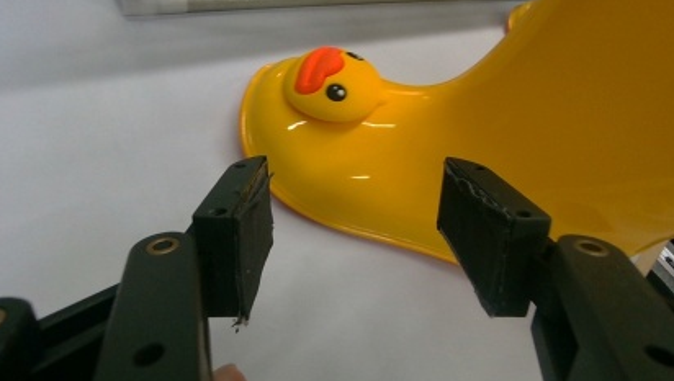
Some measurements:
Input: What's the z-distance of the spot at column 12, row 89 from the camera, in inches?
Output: The depth is 6.0 in.
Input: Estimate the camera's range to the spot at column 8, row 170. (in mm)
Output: It's about 137 mm away.
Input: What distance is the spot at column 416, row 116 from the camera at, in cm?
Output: 17.7 cm or so.
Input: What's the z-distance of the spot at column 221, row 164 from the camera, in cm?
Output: Close to 17.4 cm.
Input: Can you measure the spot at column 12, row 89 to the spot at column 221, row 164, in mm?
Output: They're about 94 mm apart.
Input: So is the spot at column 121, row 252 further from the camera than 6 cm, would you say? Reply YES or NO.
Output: YES
